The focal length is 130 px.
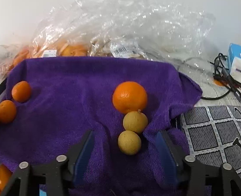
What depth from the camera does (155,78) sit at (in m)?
0.202

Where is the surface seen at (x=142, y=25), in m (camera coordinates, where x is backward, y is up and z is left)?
(-0.249, 0.152, -0.045)

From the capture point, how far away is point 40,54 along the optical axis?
280 mm

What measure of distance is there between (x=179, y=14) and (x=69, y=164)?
29.4cm

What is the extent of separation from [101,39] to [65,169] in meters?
0.258

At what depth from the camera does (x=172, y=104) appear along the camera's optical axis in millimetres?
132

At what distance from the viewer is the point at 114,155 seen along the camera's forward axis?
131mm

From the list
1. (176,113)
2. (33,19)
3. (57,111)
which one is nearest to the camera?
(176,113)

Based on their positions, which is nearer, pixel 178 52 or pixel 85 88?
pixel 85 88

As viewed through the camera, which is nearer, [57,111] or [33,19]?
[57,111]

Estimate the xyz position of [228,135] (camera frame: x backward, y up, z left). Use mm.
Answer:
(-131, -50, -143)

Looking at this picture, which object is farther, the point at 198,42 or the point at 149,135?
the point at 198,42

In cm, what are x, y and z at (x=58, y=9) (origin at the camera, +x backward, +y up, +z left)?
(-23.8, 20.4, 14.6)

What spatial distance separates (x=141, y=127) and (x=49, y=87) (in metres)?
0.182

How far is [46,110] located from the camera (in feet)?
0.595

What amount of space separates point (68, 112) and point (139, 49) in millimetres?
164

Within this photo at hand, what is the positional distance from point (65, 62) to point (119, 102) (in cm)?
15.0

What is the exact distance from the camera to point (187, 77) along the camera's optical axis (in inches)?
7.68

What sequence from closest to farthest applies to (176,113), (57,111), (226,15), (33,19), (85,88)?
1. (176,113)
2. (57,111)
3. (85,88)
4. (226,15)
5. (33,19)

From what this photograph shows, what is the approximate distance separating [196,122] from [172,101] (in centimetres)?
5.6

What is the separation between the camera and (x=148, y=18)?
24.0 centimetres

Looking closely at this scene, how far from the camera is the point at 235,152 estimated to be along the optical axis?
111mm

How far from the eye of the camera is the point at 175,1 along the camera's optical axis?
0.259 m
